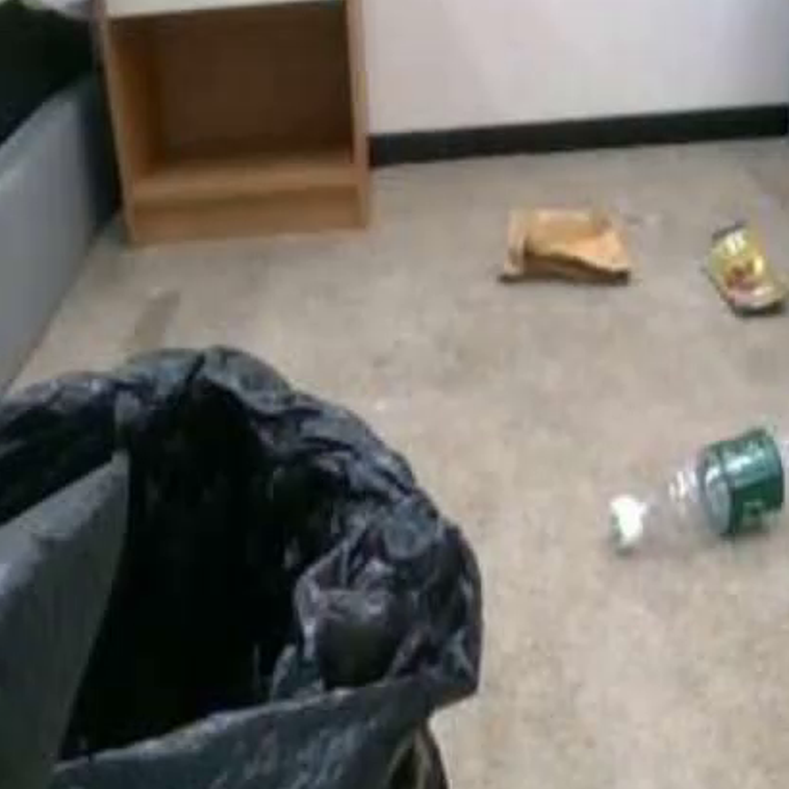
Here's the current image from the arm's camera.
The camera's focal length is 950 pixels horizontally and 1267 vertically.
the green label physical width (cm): 7
